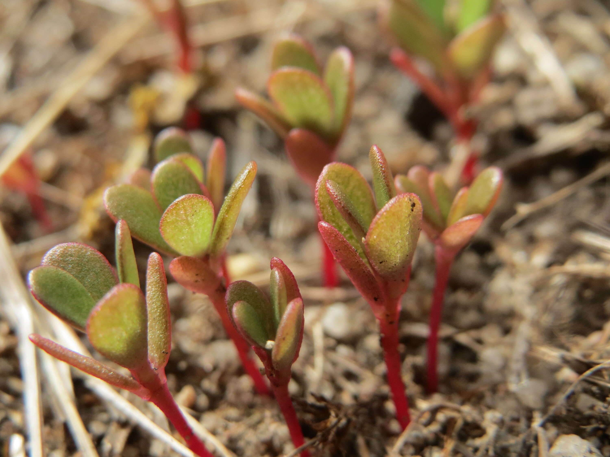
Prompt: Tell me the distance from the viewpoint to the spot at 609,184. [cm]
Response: 10.1 cm

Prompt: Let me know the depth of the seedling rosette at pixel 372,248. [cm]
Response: 6.7 cm

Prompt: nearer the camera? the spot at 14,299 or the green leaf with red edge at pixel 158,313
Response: The green leaf with red edge at pixel 158,313

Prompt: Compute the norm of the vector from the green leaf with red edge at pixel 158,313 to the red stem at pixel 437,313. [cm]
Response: 2.9 cm

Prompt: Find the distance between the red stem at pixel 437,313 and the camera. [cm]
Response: 8.1 cm

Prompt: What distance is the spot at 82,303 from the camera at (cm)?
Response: 6.9 cm

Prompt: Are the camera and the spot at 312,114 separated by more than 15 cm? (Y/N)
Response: N

